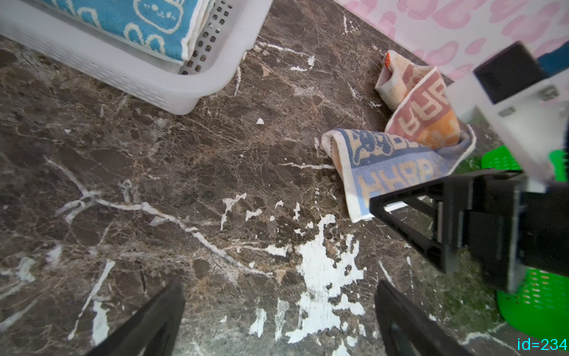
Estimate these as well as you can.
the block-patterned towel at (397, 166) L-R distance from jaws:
Right 180 mm.
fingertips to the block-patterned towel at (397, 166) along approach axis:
205 mm.
